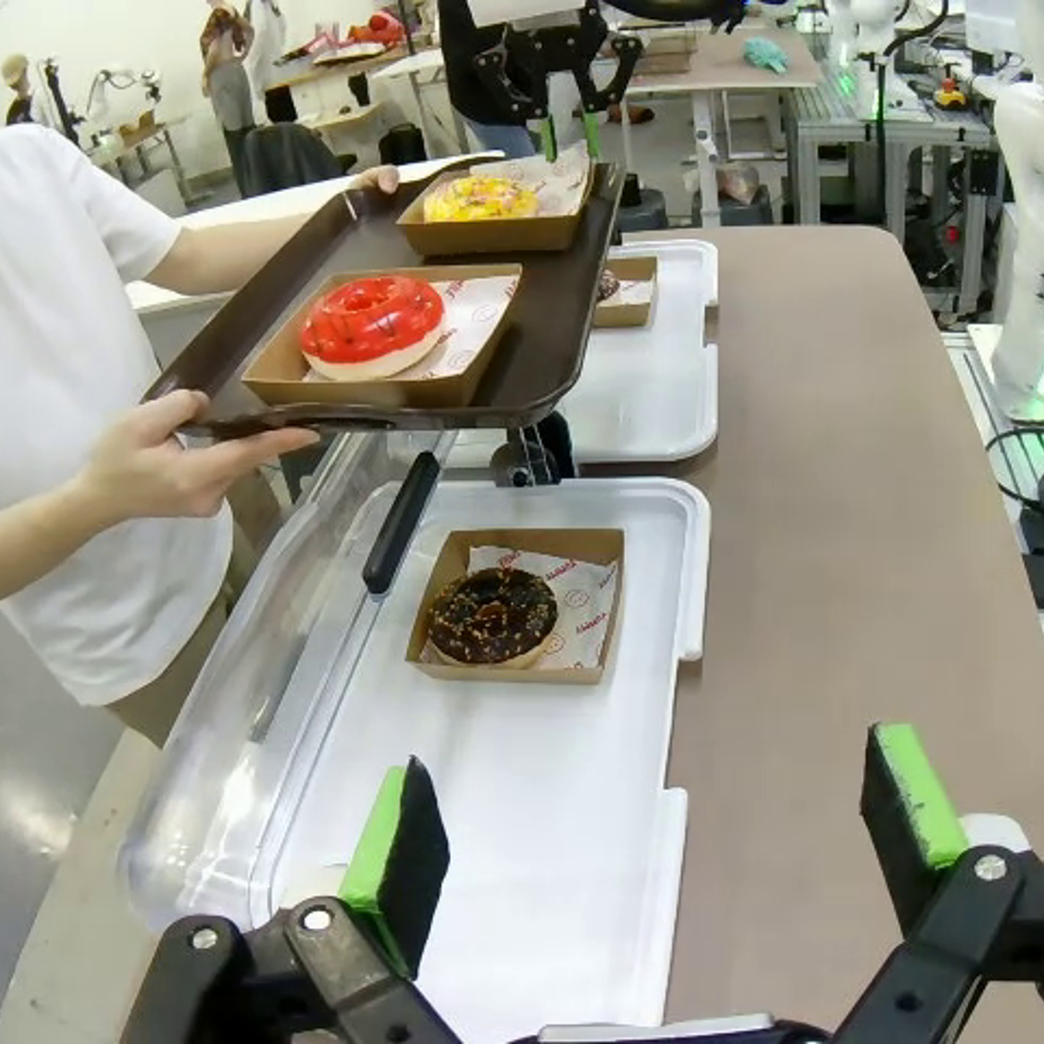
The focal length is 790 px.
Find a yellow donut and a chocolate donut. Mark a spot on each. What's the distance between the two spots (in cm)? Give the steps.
Yellow donut: pixel (466, 196), depth ≈ 59.5 cm
Chocolate donut: pixel (496, 618), depth ≈ 55.3 cm
Gap in the image plane ≈ 33.5 cm
Depth gap = 59.5 - 55.3 = 4.2 cm
Straight-line distance = sqrt(gap in the image plane^2 + depth gap^2) = sqrt(33.5^2 + 4.2^2) = 33.8 cm
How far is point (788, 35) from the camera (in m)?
2.46
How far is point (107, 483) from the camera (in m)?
0.44
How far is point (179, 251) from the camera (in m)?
0.70
